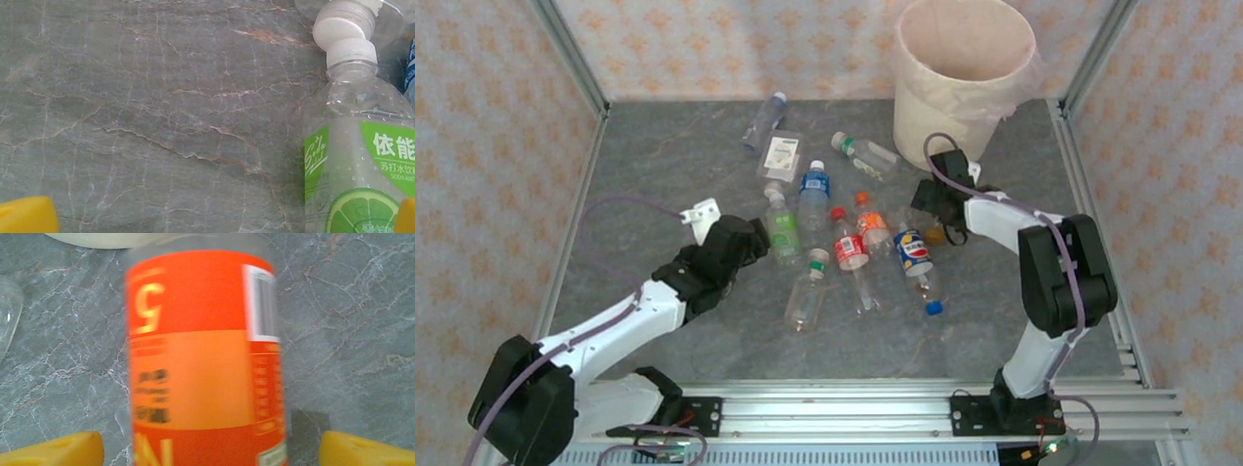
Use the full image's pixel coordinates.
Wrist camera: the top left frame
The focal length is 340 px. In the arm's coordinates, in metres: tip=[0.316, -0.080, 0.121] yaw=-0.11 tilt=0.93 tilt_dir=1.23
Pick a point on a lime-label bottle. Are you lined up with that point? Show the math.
Lime-label bottle: pixel (361, 200)
Where the gripper would land if lowered straight down: (171, 232)
Error right in the image ≈ 0.085 m
Error up in the image ≈ 0.012 m
Image right, in the arm's axes = (cos(yaw), sin(yaw)) = (cos(-0.11), sin(-0.11)) = (0.994, -0.110)
Image up, in the arm's axes = (-sin(yaw), cos(yaw)) = (0.110, 0.994)
Move = error right × image right + error up × image up = 0.085 × (0.994, -0.110) + 0.012 × (0.110, 0.994) = (0.086, 0.003) m
Target = tip + move = (0.316, -0.080) + (0.086, 0.003) = (0.402, -0.077) m
Length of the move = √(0.086² + 0.003²) = 0.086 m
Lined up (within 0.02 m)? 0.086 ≥ 0.02, so no
